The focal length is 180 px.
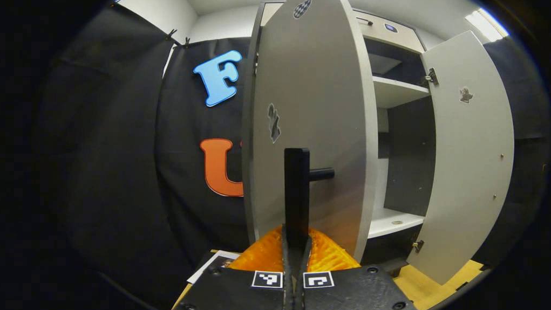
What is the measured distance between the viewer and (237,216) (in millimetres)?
771

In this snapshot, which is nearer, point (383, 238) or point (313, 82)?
point (313, 82)

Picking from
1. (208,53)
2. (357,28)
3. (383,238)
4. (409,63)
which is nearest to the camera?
(357,28)

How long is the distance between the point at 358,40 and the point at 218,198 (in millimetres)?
820

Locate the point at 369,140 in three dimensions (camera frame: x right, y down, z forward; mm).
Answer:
(63, -11, 104)

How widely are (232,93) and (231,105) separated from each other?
0.069 meters

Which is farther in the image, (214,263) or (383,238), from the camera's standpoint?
(214,263)

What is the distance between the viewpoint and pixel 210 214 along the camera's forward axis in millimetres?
766

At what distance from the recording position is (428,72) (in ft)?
0.950

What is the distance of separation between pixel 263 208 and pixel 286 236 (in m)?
0.164

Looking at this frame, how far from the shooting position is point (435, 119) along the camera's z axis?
30.8 centimetres

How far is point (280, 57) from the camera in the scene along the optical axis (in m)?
0.219

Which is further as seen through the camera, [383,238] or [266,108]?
[383,238]

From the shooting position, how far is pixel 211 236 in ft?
2.535

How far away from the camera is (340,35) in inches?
4.41

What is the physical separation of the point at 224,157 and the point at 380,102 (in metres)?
0.684

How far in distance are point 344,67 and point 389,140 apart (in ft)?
1.979

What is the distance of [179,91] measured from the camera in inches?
29.43

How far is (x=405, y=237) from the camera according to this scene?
39.5cm

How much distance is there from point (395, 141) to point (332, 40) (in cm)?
57.3

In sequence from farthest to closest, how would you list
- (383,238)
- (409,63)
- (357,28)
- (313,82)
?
(383,238) → (409,63) → (313,82) → (357,28)

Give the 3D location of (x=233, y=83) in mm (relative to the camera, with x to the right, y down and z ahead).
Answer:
(-215, -395, 764)

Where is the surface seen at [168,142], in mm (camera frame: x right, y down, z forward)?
(-535, -66, 741)
